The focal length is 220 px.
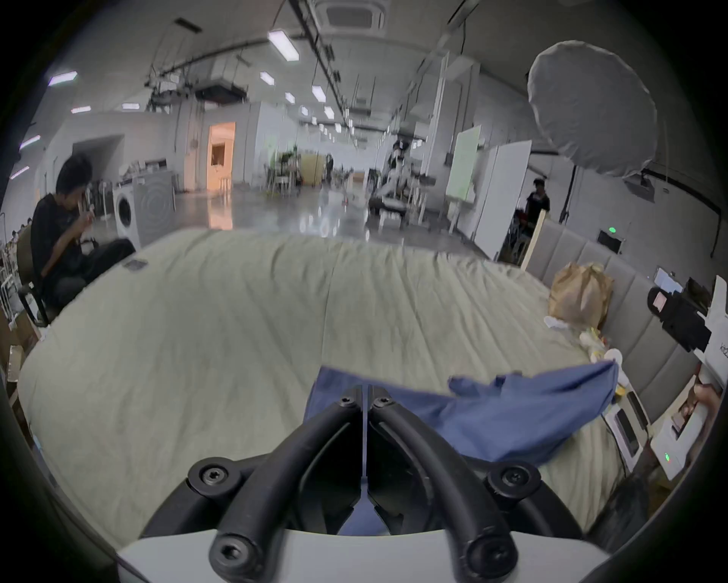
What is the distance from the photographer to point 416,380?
1.162 ft

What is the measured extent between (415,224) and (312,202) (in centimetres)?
232.9

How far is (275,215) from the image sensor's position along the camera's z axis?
3.343 m

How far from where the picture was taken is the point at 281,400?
0.279m

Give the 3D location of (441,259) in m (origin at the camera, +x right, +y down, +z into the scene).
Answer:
(0.345, -0.148, 0.920)

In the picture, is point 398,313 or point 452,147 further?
point 452,147

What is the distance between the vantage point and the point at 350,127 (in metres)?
5.631

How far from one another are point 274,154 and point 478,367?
7453 mm

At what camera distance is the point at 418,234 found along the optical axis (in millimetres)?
3325

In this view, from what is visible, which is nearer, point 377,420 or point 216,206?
point 377,420

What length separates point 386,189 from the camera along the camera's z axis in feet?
12.209

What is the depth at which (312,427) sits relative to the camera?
2.71 inches

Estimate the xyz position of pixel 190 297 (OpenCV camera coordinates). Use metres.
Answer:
(-0.433, 0.011, 0.426)

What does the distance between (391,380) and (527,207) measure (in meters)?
4.407

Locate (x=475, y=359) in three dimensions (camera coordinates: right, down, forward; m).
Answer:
(0.243, 0.146, 0.418)

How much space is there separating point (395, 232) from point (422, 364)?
3062 mm

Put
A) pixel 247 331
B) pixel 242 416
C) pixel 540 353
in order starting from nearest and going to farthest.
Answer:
pixel 242 416, pixel 247 331, pixel 540 353

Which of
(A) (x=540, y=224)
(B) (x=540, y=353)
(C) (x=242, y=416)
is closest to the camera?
(C) (x=242, y=416)

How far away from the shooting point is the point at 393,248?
0.932 meters

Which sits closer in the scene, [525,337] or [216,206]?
[525,337]

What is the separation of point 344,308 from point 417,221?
12.964ft

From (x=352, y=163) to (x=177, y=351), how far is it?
7.274 metres

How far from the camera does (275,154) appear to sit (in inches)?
217.01
